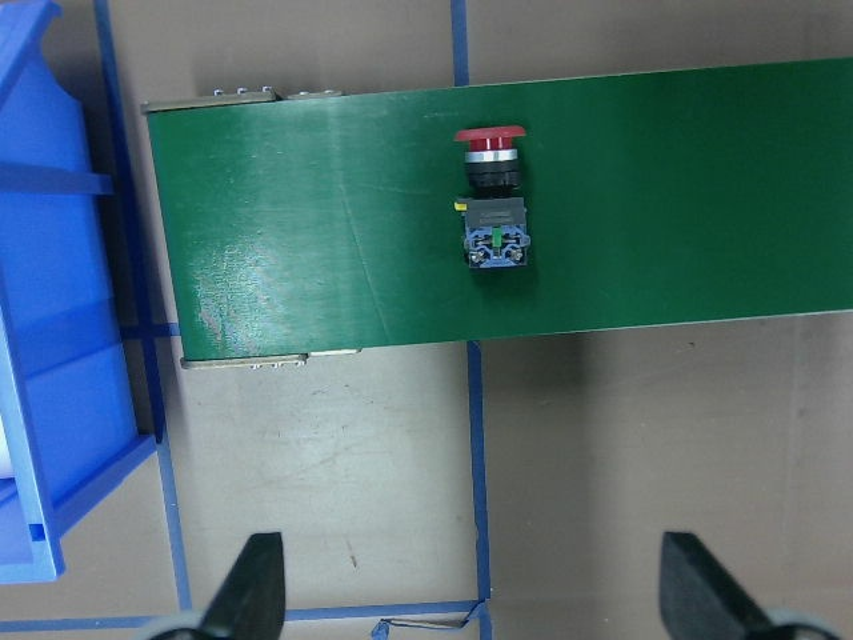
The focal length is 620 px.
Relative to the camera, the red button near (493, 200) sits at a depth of 355 millimeters.
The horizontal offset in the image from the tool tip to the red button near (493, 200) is 23 millimeters right.
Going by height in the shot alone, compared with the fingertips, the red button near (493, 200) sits higher.
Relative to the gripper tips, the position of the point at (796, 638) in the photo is lower.
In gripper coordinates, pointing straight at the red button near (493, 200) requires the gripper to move up.
